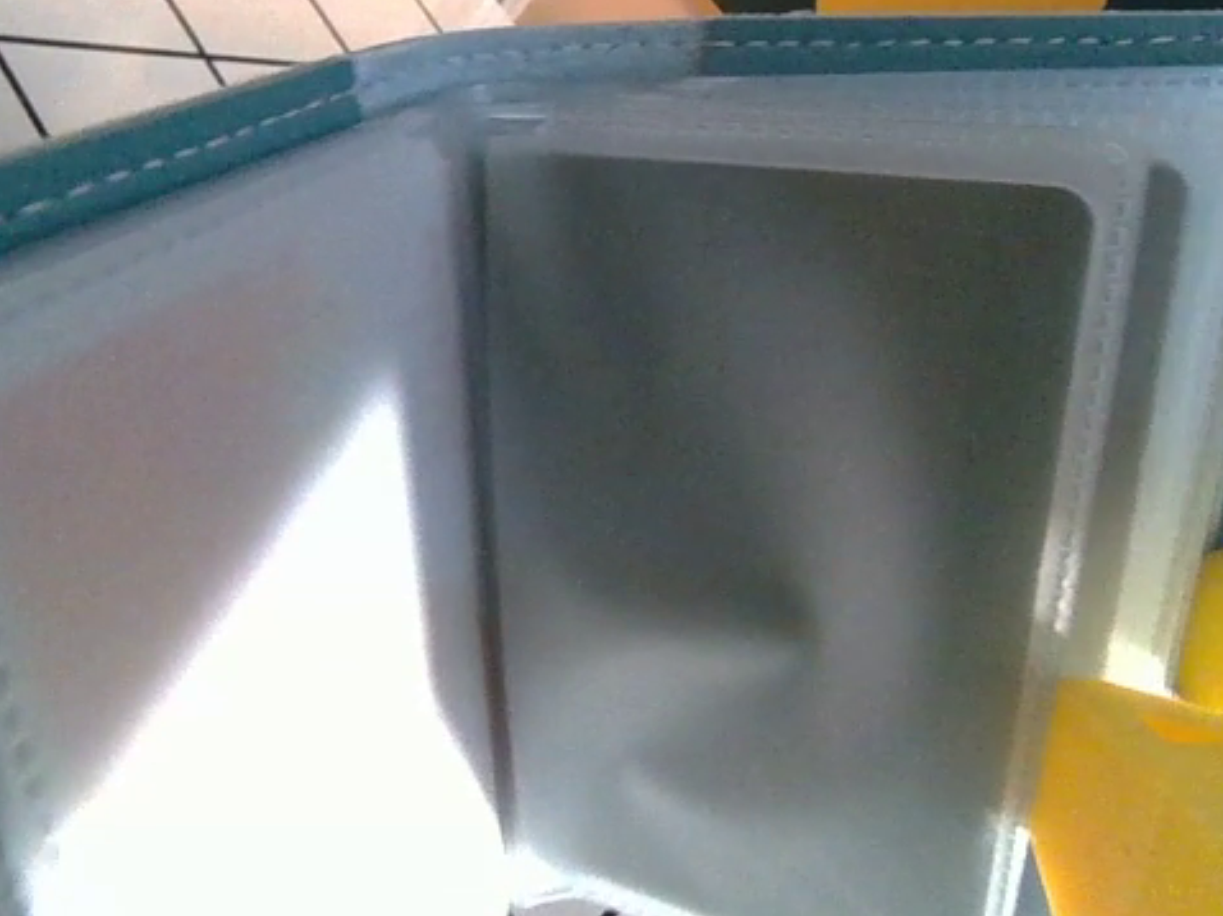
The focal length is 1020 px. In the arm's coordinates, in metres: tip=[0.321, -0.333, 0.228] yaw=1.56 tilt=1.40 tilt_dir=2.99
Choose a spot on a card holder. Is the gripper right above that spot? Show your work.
Card holder: at (602, 474)
Where the gripper would land: (424, 851)
Offset right in the image ≈ -0.005 m (measured parallel to the ground, though from here the point appears right of the landing spot)
Offset up in the image ≈ 0.027 m
Image right, in the arm's axes = (cos(yaw), sin(yaw)) = (cos(1.56), sin(1.56)) = (0.011, 1.000)
Image up, in the arm's axes = (-sin(yaw), cos(yaw)) = (-1.000, 0.011)
Move = offset right × image right + offset up × image up = -0.005 × (0.011, 1.000) + 0.027 × (-1.000, 0.011) = (-0.027, -0.005) m
New position = tip + move = (0.321, -0.333) + (-0.027, -0.005) = (0.294, -0.338) m
Distance to move = √((-0.027)² + (-0.005)²) = 0.027 m
Lined up (within 0.02 m)? 0.027 ≥ 0.02, so no
